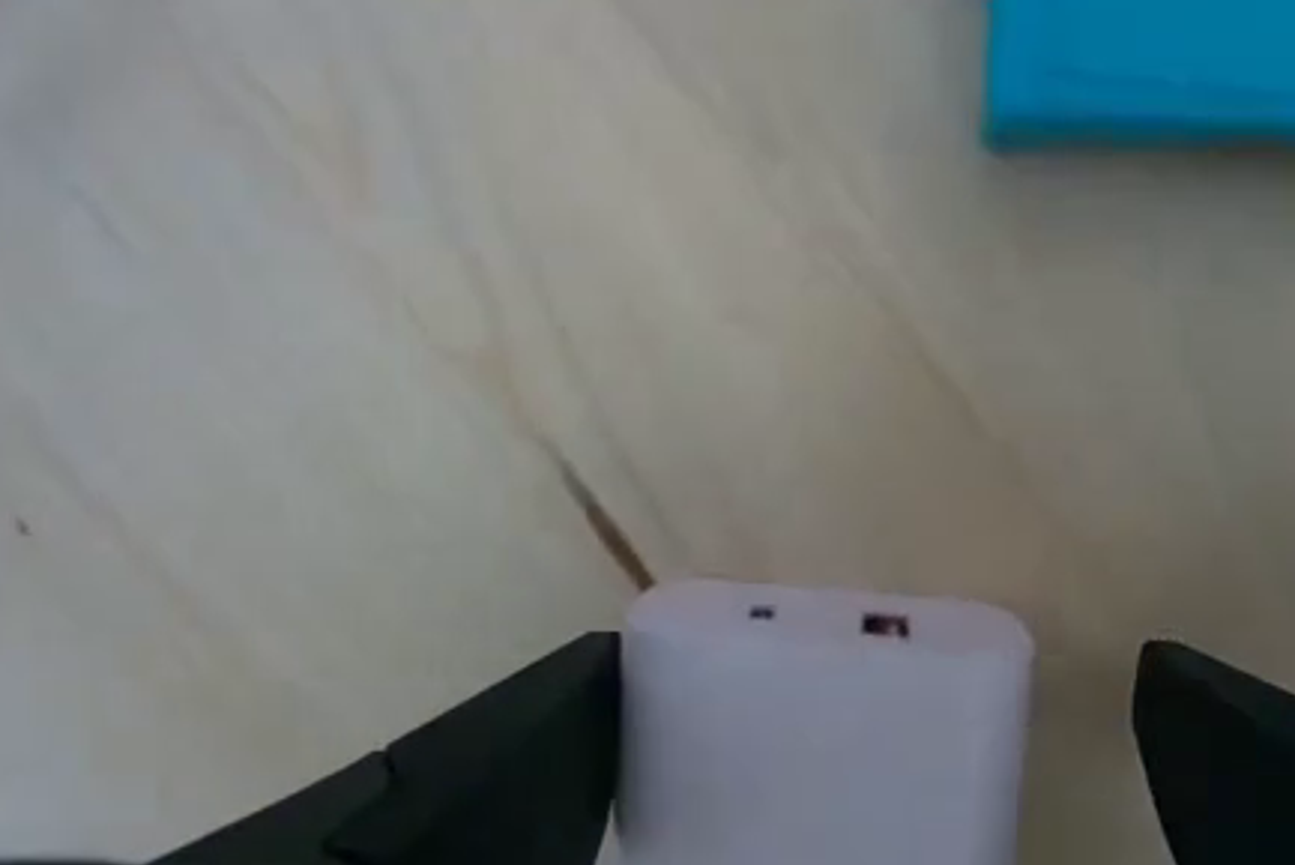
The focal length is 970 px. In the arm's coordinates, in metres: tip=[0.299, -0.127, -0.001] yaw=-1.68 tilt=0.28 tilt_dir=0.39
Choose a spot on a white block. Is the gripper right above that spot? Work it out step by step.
White block: at (823, 785)
Going straight down, the gripper lands at: (876, 678)
Gap right in the image ≈ -0.004 m
Gap up in the image ≈ -0.007 m
Image right, in the arm's axes = (cos(yaw), sin(yaw)) = (cos(-1.68), sin(-1.68)) = (-0.109, -0.994)
Image up, in the arm's axes = (-sin(yaw), cos(yaw)) = (0.994, -0.109)
Move = gap right * image right + gap up * image up = -0.004 * (-0.109, -0.994) + (-0.007) * (0.994, -0.109) = (-0.007, 0.005) m
Target = tip + move = (0.299, -0.127) + (-0.007, 0.005) = (0.292, -0.122) m
Length of the move = sqrt((-0.007)^2 + 0.005^2) = 0.009 m
Lined up (within 0.02 m)? 0.009 < 0.02, so yes
